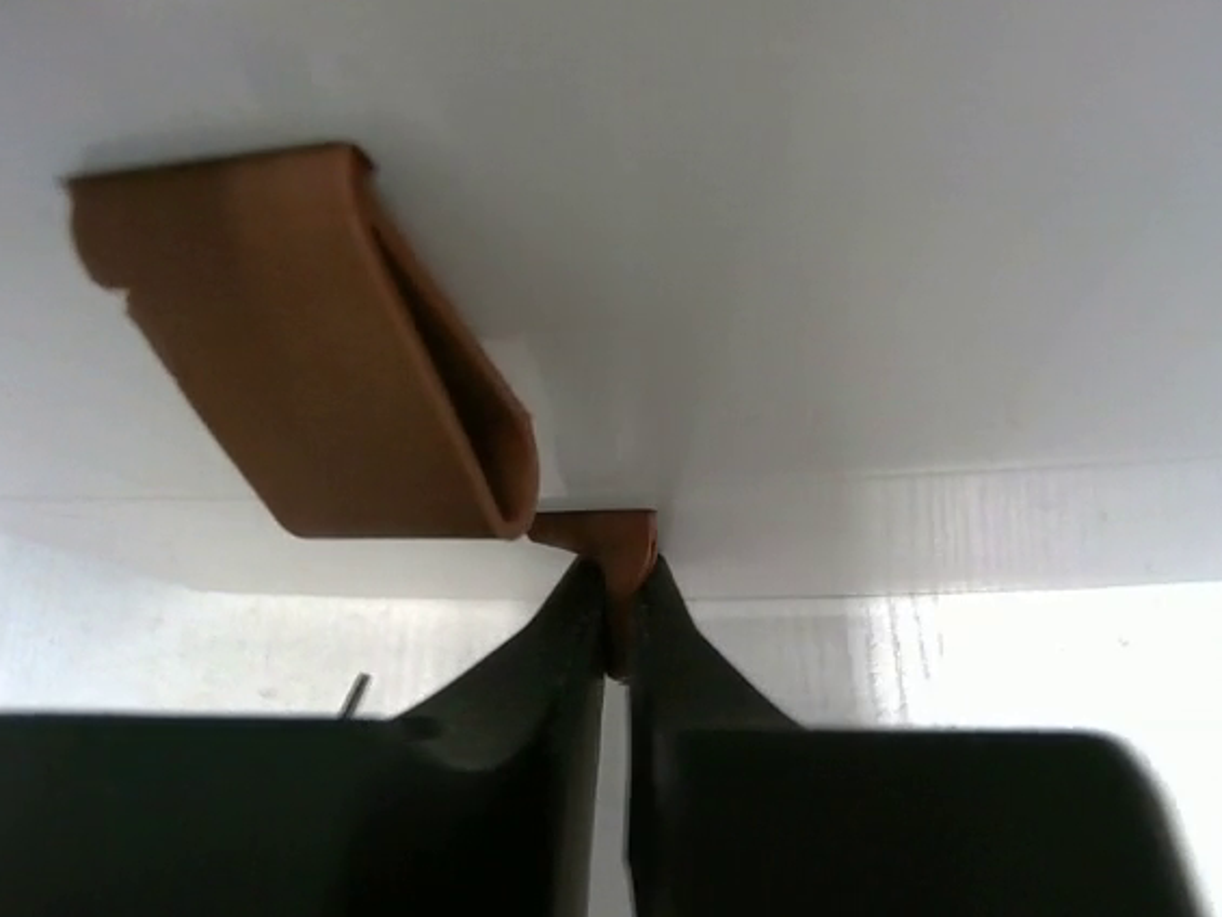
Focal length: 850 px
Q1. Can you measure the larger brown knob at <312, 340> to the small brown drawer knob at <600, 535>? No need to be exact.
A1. Approximately 7 cm

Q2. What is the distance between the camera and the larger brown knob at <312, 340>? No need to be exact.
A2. Approximately 6 cm

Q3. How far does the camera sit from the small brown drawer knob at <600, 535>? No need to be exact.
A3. Approximately 13 cm

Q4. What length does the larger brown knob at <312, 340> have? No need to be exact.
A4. Approximately 3 cm

